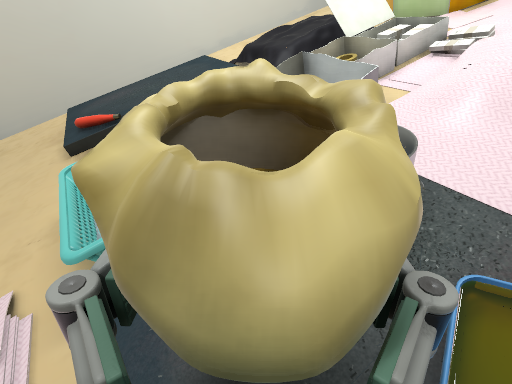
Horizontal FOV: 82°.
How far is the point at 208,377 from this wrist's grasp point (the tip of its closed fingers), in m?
0.11

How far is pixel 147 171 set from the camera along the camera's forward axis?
0.06 metres

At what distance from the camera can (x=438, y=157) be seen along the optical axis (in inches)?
10.94

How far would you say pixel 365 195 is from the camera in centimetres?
6.3

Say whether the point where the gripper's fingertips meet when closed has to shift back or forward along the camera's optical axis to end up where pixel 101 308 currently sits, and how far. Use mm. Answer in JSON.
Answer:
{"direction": "back", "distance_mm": 49}

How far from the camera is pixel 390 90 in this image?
1.409ft

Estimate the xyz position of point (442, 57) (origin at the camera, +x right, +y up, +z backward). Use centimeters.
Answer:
(29.5, 21.3, -46.7)

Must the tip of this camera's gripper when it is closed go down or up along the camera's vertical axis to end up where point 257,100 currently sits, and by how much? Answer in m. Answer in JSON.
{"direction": "up", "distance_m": 0.057}

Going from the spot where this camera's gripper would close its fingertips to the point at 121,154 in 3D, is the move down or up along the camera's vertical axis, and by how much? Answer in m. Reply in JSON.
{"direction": "up", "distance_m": 0.029}

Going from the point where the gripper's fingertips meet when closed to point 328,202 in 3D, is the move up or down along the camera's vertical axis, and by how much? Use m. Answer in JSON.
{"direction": "up", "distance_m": 0.018}

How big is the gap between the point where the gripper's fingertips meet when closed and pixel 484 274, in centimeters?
15.6

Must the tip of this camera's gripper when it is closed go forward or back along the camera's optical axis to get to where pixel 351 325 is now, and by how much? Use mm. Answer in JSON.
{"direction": "back", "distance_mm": 76}

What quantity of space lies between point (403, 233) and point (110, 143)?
0.07 meters

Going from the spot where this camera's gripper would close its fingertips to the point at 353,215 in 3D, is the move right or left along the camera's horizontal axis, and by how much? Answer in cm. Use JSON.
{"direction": "right", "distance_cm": 2.1}

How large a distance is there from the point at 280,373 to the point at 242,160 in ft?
0.36

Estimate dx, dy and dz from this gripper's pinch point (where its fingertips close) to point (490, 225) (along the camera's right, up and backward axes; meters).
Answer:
(0.168, -0.004, -0.076)

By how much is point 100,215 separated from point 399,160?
73 mm

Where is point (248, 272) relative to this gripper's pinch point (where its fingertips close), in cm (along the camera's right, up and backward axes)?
(0.0, 0.6, 8.3)

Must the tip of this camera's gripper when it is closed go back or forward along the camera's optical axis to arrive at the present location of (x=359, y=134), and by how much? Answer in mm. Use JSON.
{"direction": "back", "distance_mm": 55}

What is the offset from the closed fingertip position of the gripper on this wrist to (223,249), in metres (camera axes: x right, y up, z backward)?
(-0.005, 0.009, 0.081)
